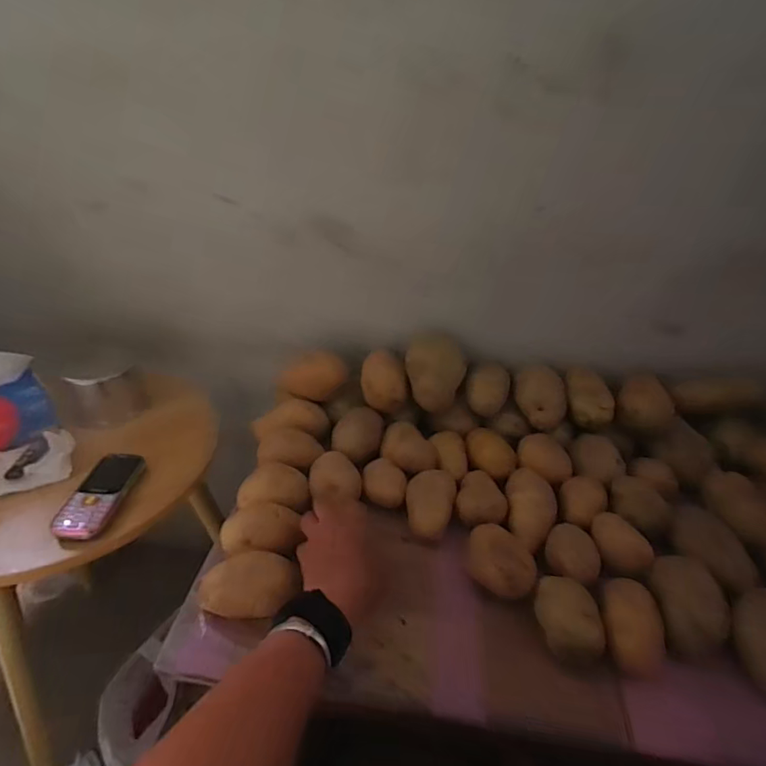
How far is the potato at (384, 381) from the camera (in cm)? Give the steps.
Edges: (384, 349), (384, 413)
Physical span parallel to the image plane ≈ 9.0 cm
Apparent span = 413 - 349 = 64 px
Focal length ≈ 520 px
Depth = focal length × physical span / apparent span = 520 × 9.0 / 64 = 73.1 cm
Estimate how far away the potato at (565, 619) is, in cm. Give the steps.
Edges: (554, 576), (584, 664)
Physical span parallel to the image plane ≈ 8.5 cm
Apparent span = √((584 - 554)² + (664 - 576)²) = 93 px
Depth = focal length × physical span / apparent span = 520 × 8.5 / 93 = 47.5 cm
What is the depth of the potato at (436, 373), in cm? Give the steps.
Edges: (434, 332), (434, 414)
Physical span parallel to the image plane ≈ 10.9 cm
Apparent span = 414 - 332 = 82 px
Depth = focal length × physical span / apparent span = 520 × 10.9 / 82 = 69.1 cm
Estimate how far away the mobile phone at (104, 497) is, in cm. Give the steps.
Edges: (133, 454), (64, 541)
Physical span parallel to the image plane ≈ 12.5 cm
Apparent span = √((133 - 64)² + (541 - 454)²) = 111 px
Depth = focal length × physical span / apparent span = 520 × 12.5 / 111 = 58.6 cm
